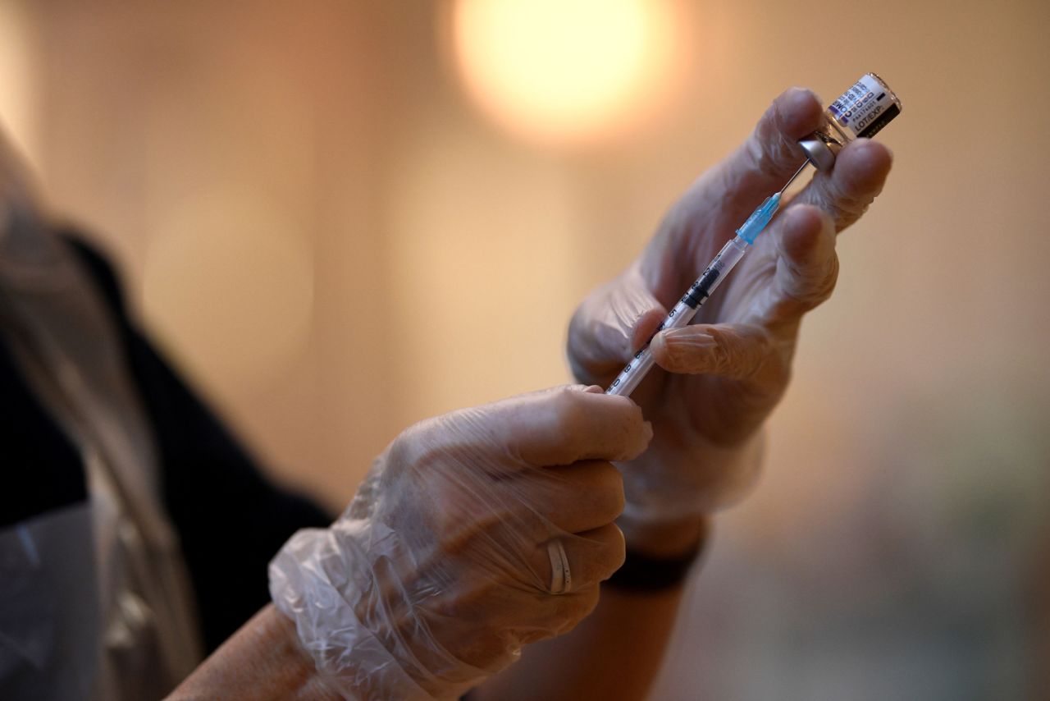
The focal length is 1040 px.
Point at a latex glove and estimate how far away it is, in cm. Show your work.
Pixel: (732, 322)
Endpoints: (628, 539), (817, 98)
Size in pixels = √((817 - 628)² + (539 - 98)²) = 480 px
Actual size ≈ 17.9 cm
Distance from the camera = focal length · actual size / size in pixels = 1040 · 17.9 / 480 = 38.8 cm
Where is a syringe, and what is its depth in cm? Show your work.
Pixel: (701, 287)
Endpoints: (615, 392), (809, 161)
Size in pixels = √((809 - 615)² + (392 - 161)²) = 302 px
Actual size ≈ 10.6 cm
Distance from the camera = focal length · actual size / size in pixels = 1040 · 10.6 / 302 = 36.5 cm
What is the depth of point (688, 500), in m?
0.43
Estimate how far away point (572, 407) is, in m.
0.33
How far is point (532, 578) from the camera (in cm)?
34.2
